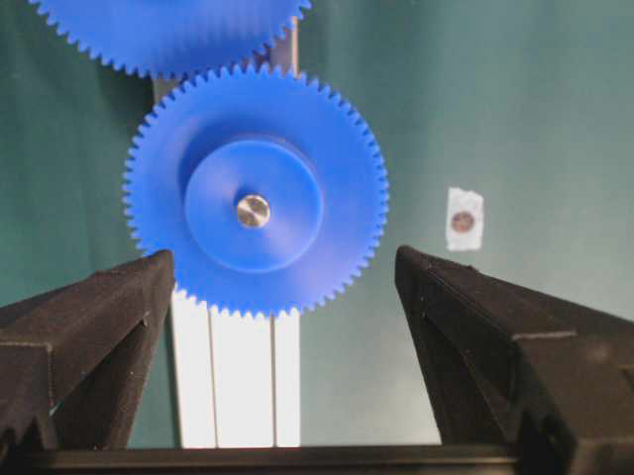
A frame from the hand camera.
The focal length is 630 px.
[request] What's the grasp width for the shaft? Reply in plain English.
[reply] To grasp the shaft, the gripper must open about 1.1 cm.
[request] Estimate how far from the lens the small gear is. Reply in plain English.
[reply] From the viewpoint of this photo, the small gear is 22.8 cm away.
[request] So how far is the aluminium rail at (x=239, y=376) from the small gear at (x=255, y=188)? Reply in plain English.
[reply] From the aluminium rail to the small gear it is 13.1 cm.
